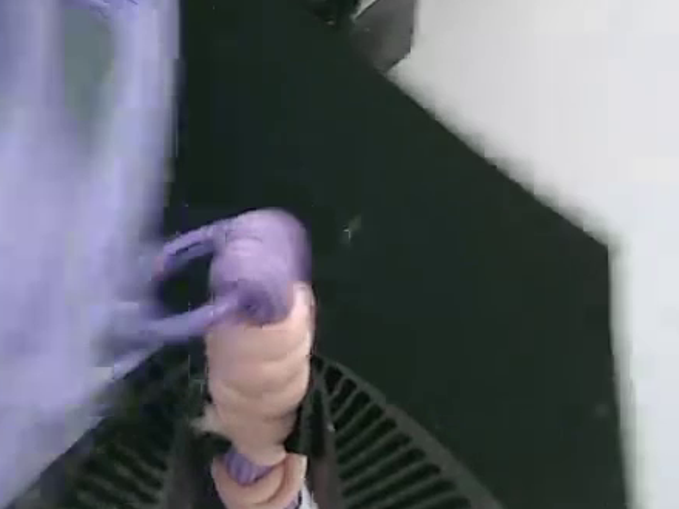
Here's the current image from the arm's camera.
[request] Is it pixel (161,457) or pixel (665,122) that's farther from the camera?
A. pixel (161,457) B. pixel (665,122)
[reply] B
[request] How far is pixel (645,59) from me, looking through this camera?
A. 11.6 inches B. 7.2 inches C. 29.7 inches D. 18.5 inches
[reply] C
[request] Out of pixel (343,116) and pixel (627,216), which is closer in?
A. pixel (343,116) B. pixel (627,216)
[reply] A
[request] What's the z-distance of pixel (354,91) from the camera?
A. 42.8 inches B. 91.5 inches C. 20.0 inches
[reply] C
[request] How distant is pixel (341,432) from pixel (161,457) (inches)?
[reply] 1.1 inches
[request] Measure the straight-line distance from pixel (645,59) to pixel (354,91).
A. 30.3 inches B. 105.8 inches C. 16.2 inches D. 56.6 inches
[reply] C
[request] Give the 3D distance separating pixel (627,216) and pixel (343,116).
A. 22.6 inches B. 15.0 inches
[reply] B
